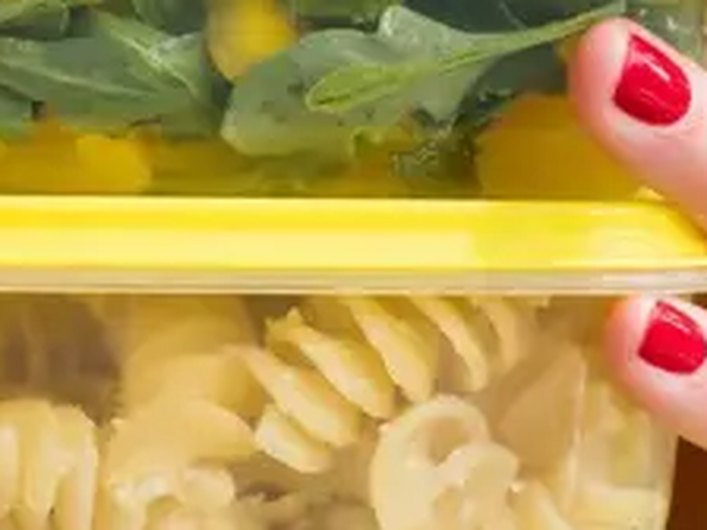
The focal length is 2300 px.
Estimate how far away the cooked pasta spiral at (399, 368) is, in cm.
39.9
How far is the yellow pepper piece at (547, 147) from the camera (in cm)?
40.7
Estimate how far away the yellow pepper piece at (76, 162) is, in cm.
40.4
